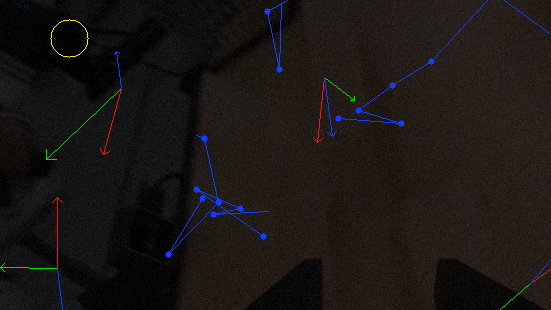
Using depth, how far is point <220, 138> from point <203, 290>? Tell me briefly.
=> About 0.159 m, straight-line.
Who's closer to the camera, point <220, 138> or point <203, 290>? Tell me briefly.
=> Going with point <203, 290>.
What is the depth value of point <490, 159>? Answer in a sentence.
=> It's 0.244 m away.
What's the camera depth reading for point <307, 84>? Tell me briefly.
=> 0.413 m, roughly.
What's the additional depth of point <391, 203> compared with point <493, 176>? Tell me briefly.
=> Approximately 0.040 m.
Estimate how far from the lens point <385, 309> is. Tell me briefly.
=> 0.243 m, roughly.
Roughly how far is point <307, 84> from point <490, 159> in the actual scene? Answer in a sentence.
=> It comes to 0.198 m.
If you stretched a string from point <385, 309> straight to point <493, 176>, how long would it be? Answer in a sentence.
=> My estimate is 0.087 m.
